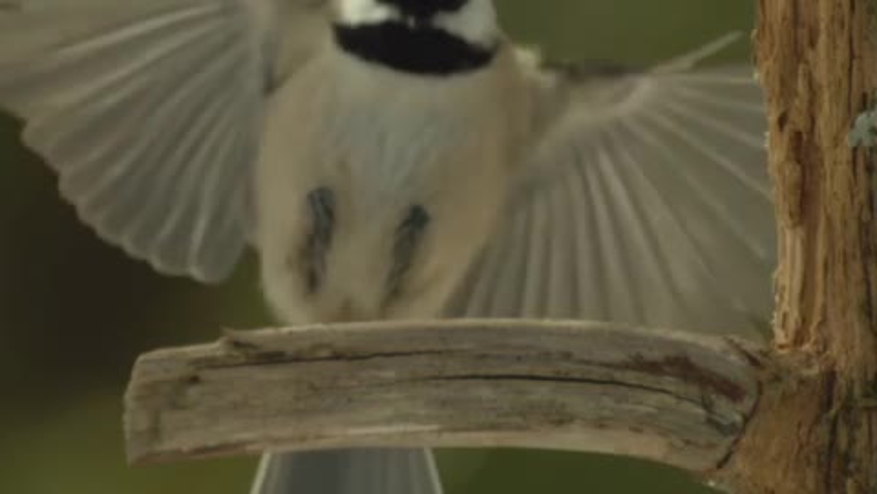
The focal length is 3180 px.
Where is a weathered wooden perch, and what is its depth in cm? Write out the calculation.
Pixel: (444, 392)
Endpoints: (126, 397), (757, 386)
Apparent size = √((757 - 126)² + (397 - 386)²) = 631 px
True size ≈ 10.7 cm
Distance = focal length · true size / apparent size = 3180 · 10.7 / 631 = 53.9 cm
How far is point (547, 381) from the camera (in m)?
0.54
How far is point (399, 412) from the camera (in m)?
0.54
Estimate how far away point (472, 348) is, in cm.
54.1
